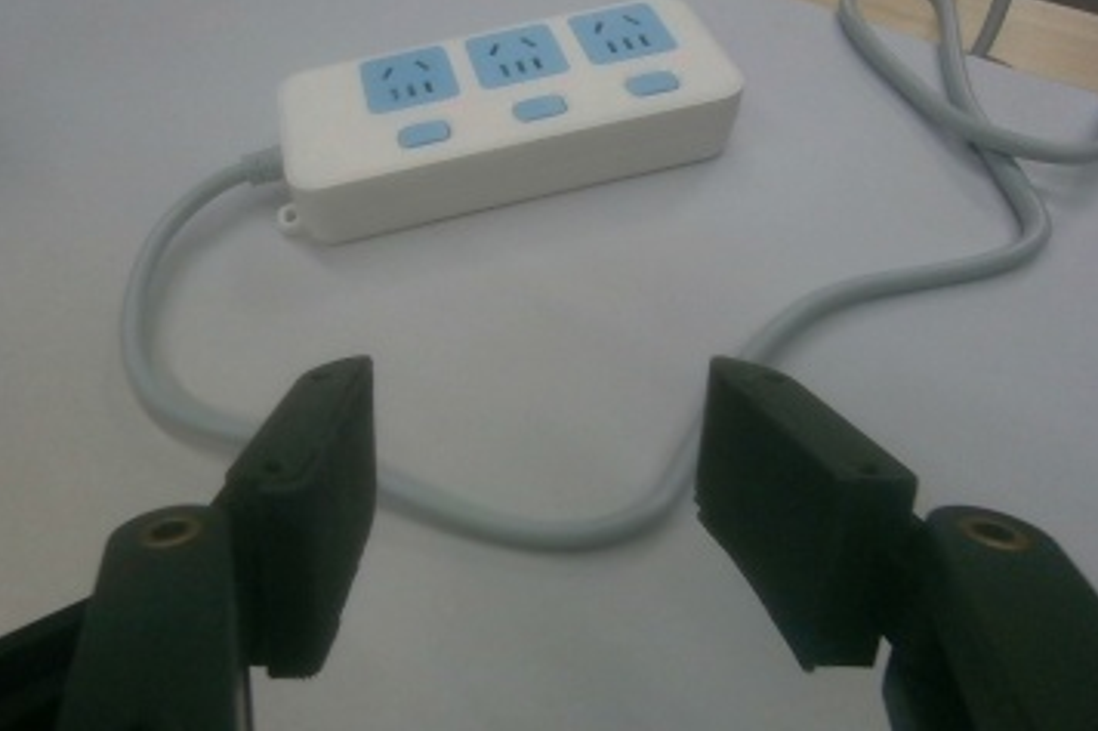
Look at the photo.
Question: From this vantage point, how far off is the white power strip at pixel [473, 121], in centimetres? No need to be exact. Digits only.
Answer: 24

Question: how long the white power strip at pixel [473, 121] in real life
In centimetres, please. No need to be exact. Digits only.
Answer: 16

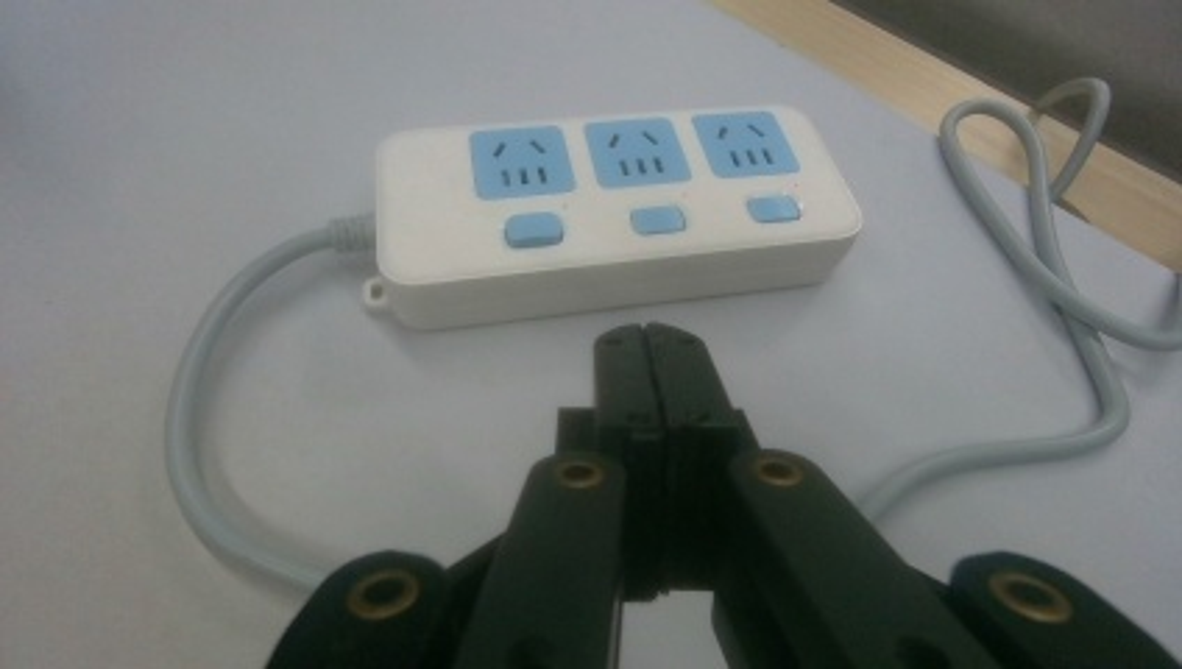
Question: From this vantage point, how far off is the white power strip at pixel [575, 216], in centimetres? No need to be exact. Digits only.
Answer: 20

